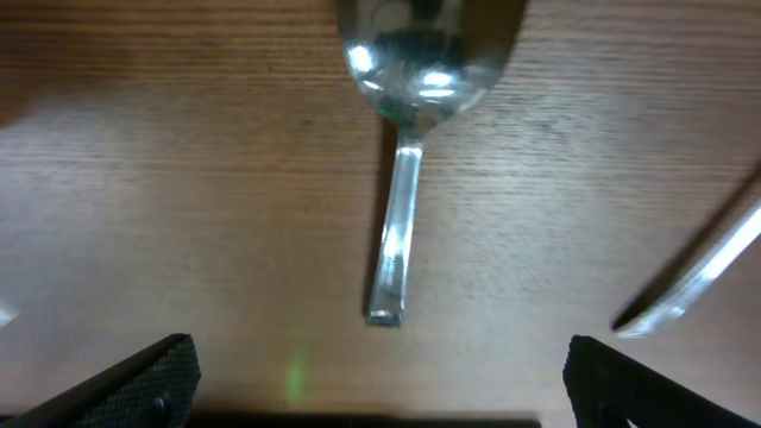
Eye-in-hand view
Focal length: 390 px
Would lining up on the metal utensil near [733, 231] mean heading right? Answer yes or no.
Yes

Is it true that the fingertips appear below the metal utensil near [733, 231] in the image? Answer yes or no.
Yes.

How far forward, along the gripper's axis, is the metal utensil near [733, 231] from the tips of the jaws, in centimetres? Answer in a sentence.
The along-axis distance from the fingertips to the metal utensil near [733, 231] works out to 6.1 cm.

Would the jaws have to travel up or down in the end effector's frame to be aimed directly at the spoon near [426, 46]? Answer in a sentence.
To aim directly at the spoon near [426, 46], the end effector must shift, in its own frame, up.

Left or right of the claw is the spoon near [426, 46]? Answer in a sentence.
Compared with the jaws, the spoon near [426, 46] is off to the right.

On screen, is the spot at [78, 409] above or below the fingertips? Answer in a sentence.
In the camera image, the spot at [78, 409] is below the fingertips.

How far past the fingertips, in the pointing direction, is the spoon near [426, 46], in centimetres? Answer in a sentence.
Along the tool axis, the spoon near [426, 46] sits beyond the tool tip by 2.3 cm.

